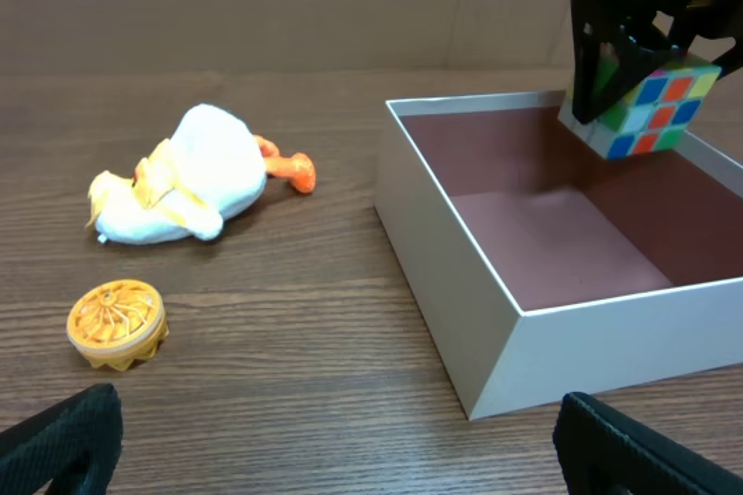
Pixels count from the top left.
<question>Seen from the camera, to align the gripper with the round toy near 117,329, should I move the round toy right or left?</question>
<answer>right</answer>
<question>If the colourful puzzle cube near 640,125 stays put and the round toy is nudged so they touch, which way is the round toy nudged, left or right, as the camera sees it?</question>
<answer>right</answer>
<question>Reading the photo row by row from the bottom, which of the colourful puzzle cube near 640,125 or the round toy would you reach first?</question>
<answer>the round toy</answer>
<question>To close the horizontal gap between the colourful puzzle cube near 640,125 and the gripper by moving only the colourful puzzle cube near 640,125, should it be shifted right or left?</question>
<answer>left</answer>
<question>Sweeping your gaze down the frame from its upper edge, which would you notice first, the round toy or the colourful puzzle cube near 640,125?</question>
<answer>the colourful puzzle cube</answer>
